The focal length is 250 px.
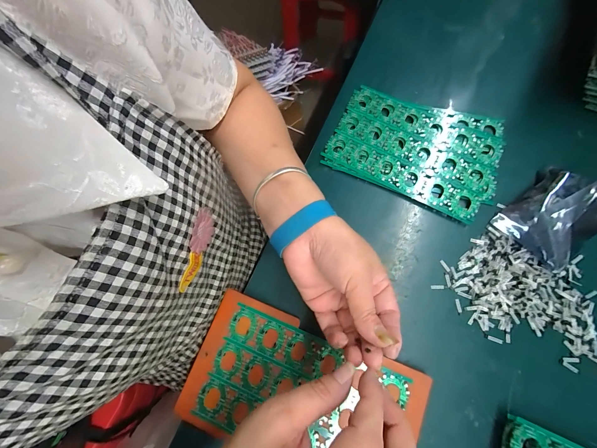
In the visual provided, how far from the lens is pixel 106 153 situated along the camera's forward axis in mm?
134

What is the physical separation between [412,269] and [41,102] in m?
0.336

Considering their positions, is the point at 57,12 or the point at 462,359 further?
the point at 462,359

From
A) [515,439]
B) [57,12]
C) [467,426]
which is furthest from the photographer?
[467,426]

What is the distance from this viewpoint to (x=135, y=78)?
15.7cm

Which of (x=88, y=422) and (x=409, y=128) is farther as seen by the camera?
(x=88, y=422)

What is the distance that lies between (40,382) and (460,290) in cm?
36.3

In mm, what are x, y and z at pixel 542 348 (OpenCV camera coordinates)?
(259, 132, 267)

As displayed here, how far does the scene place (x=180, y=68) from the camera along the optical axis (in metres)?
0.206

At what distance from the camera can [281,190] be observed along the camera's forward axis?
23.2 centimetres

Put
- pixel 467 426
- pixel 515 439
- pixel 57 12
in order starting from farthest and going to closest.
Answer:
pixel 467 426 > pixel 515 439 > pixel 57 12

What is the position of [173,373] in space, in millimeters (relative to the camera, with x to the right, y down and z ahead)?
(-180, 214, 360)

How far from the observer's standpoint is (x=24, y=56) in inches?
4.47

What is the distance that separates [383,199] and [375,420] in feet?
0.796

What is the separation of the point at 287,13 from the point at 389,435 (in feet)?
4.099

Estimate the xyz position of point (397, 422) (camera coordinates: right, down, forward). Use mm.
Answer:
(59, 118, 150)

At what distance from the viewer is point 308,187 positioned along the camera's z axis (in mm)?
239

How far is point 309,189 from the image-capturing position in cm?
23.8

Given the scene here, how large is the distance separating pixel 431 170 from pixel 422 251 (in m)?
0.106

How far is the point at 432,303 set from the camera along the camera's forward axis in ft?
0.947

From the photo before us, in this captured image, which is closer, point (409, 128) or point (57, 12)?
point (57, 12)

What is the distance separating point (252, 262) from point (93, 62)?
0.838ft

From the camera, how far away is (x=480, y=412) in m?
0.259
